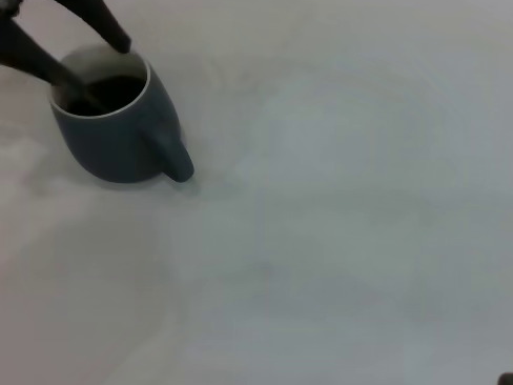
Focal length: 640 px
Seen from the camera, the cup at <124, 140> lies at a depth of 527 millimetres.
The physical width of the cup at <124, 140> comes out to 93 millimetres.
